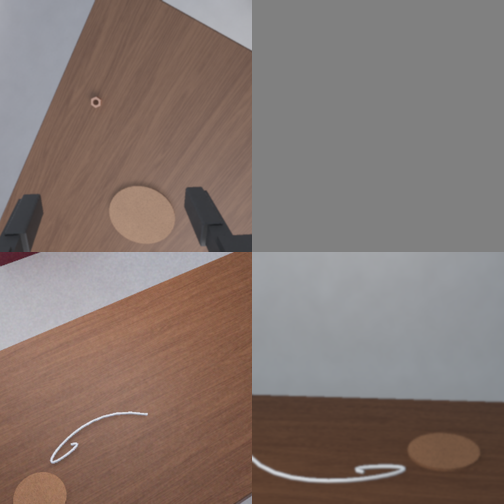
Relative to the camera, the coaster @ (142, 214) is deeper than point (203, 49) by 8cm.
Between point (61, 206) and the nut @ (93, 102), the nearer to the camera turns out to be the nut @ (93, 102).
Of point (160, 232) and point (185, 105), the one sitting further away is point (160, 232).
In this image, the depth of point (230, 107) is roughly 31cm.
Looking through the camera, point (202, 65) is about 31cm away.
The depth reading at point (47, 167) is 39cm.
